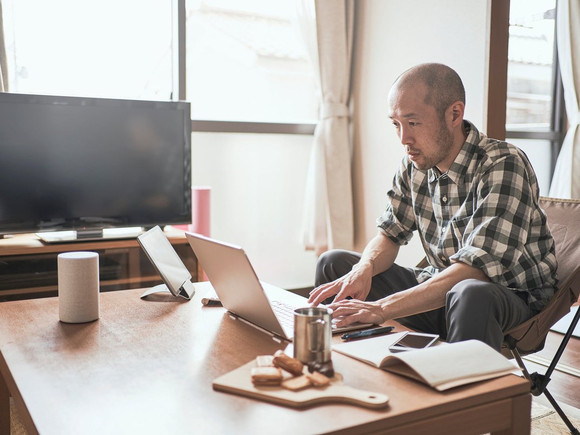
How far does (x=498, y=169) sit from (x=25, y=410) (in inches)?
49.0

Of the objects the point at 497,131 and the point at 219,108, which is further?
the point at 219,108

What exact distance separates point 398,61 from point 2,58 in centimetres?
196

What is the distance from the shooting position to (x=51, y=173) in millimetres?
2465

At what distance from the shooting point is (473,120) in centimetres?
274

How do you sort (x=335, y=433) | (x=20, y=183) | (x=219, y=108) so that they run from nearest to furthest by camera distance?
(x=335, y=433)
(x=20, y=183)
(x=219, y=108)

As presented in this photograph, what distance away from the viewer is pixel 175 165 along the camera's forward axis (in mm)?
2731

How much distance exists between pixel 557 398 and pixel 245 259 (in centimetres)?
146

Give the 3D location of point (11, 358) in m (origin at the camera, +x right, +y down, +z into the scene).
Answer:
(-0.53, 0.26, 1.10)

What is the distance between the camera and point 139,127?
2632mm

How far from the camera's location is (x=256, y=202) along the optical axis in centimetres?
345

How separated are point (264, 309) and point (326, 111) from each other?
237 centimetres

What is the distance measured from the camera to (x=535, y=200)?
5.25ft

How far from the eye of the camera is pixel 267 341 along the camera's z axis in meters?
1.20

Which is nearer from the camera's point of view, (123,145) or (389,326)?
(389,326)

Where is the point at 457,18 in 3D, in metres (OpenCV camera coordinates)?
(0.81, -0.96, 2.80)

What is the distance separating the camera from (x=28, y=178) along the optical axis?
2425 millimetres

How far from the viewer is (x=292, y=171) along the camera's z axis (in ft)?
11.6

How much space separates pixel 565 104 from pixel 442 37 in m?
2.17

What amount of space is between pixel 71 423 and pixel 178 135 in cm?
203

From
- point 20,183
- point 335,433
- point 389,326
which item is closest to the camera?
point 335,433

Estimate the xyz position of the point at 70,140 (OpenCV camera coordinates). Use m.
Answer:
(-0.93, -0.33, 2.48)
